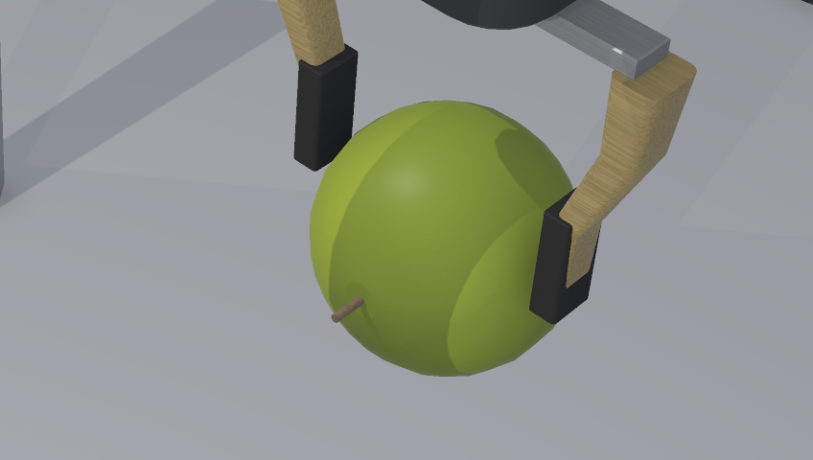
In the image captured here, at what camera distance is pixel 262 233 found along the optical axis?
2.184m

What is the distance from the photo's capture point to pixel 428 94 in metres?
2.389

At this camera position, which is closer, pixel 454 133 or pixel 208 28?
pixel 454 133

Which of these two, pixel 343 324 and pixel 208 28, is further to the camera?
pixel 208 28

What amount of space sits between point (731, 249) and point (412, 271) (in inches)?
67.20

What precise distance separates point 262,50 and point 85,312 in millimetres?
471

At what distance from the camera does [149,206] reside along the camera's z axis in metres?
2.199

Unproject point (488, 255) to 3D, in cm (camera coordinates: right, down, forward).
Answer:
(2.1, 0.7, 55.9)

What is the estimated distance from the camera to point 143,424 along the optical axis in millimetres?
1967

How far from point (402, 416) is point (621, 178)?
4.924 feet

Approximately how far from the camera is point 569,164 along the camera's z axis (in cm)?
231.8

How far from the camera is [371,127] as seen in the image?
1.912 ft

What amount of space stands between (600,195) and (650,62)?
0.129 feet

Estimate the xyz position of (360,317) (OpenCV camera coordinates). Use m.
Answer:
(-0.012, 0.023, 0.579)

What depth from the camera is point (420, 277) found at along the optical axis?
0.560m

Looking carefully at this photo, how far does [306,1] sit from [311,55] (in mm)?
15

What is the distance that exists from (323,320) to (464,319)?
153.5 centimetres

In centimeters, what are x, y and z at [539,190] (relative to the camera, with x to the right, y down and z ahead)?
(3.5, -1.0, 56.9)

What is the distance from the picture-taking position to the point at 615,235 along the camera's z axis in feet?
7.333

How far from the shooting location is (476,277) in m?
0.559
